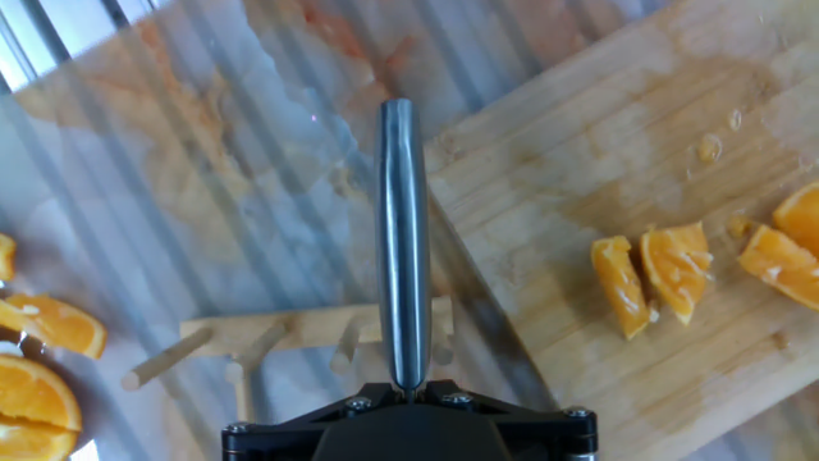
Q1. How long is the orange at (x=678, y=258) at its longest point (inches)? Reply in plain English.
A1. Looks like 1.8in.

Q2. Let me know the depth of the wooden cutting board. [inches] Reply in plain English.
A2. Estimated at 12.9in.

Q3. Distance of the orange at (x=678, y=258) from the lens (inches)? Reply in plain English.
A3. The camera is 12.0in from the orange at (x=678, y=258).

